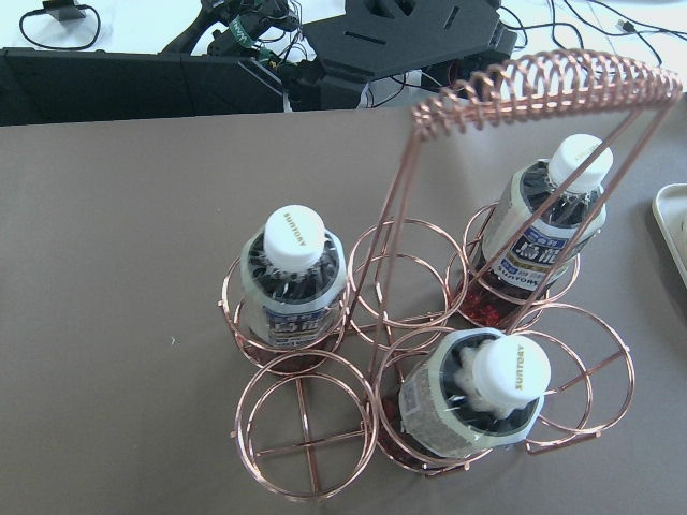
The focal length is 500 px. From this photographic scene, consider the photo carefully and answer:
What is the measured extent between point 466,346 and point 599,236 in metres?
0.325

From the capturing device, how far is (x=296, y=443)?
0.404m

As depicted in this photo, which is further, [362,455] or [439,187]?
[439,187]

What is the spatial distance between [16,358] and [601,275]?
1.778 ft

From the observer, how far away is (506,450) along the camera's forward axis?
1.352 ft

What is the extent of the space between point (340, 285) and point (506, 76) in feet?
0.509

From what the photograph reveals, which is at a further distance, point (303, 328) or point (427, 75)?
point (427, 75)

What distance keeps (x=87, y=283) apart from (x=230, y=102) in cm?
27.2

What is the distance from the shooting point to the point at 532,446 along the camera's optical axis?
415 millimetres

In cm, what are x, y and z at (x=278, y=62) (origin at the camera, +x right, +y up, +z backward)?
(-9.3, 28.2, -71.1)

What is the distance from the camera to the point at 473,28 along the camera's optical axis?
63.1 cm

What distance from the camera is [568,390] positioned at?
1.441 feet

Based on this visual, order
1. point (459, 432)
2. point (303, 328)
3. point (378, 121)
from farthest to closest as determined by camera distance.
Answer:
point (378, 121), point (303, 328), point (459, 432)

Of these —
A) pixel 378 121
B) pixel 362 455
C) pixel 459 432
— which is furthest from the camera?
pixel 378 121

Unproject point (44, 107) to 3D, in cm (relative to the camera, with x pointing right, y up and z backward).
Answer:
(-35.5, 18.1, -59.0)

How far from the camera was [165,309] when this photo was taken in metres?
0.450

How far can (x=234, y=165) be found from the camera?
1.732 ft

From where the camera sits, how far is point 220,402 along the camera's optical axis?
0.415 meters

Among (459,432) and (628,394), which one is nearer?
(459,432)

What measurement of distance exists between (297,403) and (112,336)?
173mm

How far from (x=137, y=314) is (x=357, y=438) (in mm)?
221

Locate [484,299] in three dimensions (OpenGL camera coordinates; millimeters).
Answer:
(116, -33, -411)

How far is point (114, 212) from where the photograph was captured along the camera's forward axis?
493mm
